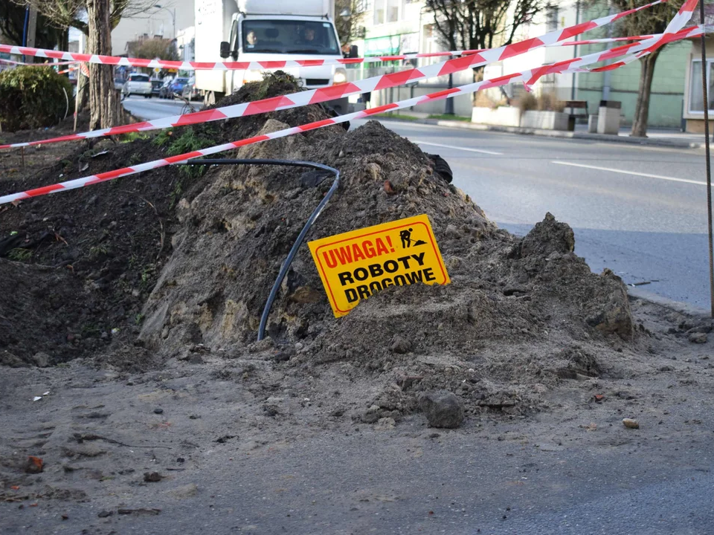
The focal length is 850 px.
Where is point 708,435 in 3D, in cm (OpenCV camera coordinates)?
(142, 68, 343)

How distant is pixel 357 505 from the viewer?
2.87 m

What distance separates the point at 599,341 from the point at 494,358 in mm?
760

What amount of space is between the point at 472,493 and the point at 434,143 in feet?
58.5

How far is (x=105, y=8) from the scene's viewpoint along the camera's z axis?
14643 mm

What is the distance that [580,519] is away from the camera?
278 centimetres

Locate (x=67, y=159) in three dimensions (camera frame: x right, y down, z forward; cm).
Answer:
(-321, -120, 941)

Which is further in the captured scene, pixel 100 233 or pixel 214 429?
pixel 100 233

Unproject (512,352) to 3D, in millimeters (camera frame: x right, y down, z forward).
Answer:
(768, 420, 4190)

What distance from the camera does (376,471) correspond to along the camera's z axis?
3125 mm

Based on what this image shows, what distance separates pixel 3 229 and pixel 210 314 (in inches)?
126

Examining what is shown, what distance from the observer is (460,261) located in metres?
5.22

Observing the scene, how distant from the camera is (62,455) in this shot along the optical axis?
3.17 metres

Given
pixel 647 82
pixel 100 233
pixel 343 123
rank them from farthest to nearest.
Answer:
1. pixel 647 82
2. pixel 343 123
3. pixel 100 233

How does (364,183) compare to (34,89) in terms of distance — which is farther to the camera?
(34,89)

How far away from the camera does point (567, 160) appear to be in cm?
1639

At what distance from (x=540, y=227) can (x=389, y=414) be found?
82.3 inches

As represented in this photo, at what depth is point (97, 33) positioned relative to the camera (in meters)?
14.7

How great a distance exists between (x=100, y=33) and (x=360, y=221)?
1091 cm

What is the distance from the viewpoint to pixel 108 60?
802 cm

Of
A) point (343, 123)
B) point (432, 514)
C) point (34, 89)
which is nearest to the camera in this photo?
point (432, 514)

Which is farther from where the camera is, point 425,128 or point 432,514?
point 425,128

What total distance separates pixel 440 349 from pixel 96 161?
6035 millimetres
